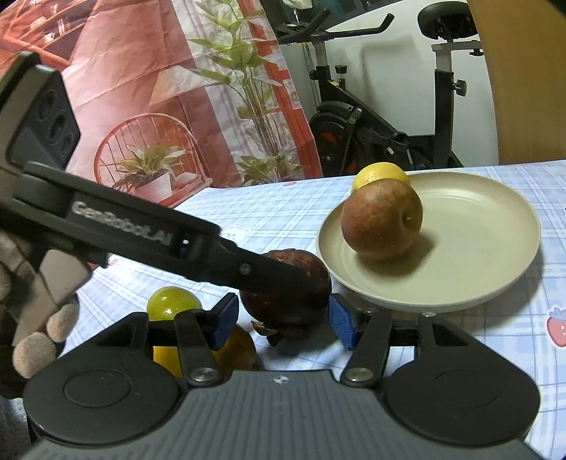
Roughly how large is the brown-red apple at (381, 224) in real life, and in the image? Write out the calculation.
Actual size ≈ 5.9 cm
Endpoints: (381, 178), (381, 260)
Apparent size = 260 - 178 = 82 px
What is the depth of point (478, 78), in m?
0.654
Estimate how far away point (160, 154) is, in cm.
84.8
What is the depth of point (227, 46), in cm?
83.7
